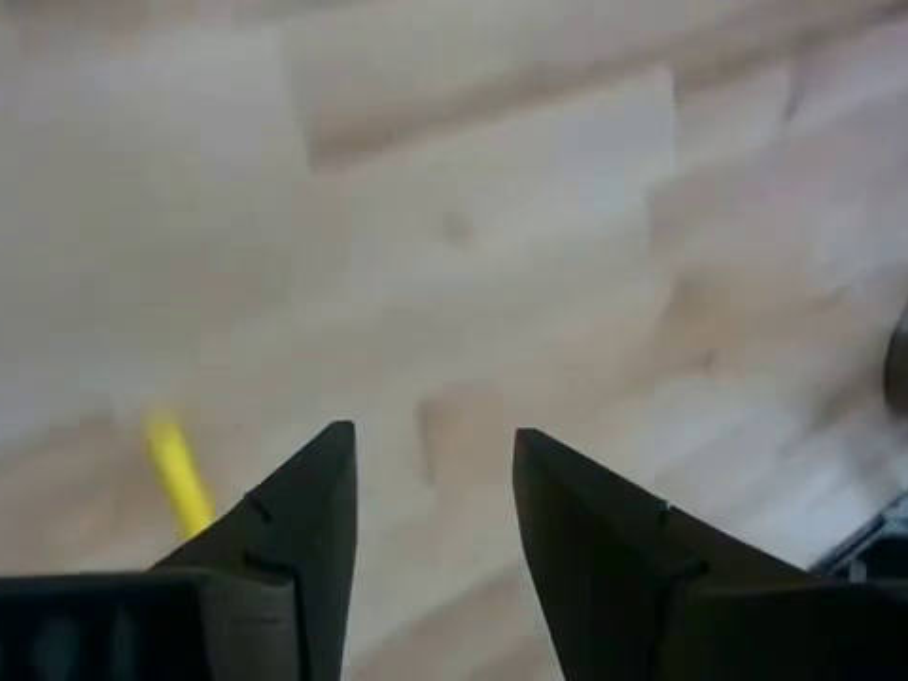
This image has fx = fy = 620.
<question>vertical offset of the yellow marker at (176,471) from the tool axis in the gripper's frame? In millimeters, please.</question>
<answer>42 mm down</answer>
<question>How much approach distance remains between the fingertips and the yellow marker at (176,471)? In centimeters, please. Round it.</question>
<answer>6 cm</answer>
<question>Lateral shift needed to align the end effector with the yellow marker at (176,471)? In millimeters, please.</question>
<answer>73 mm left</answer>
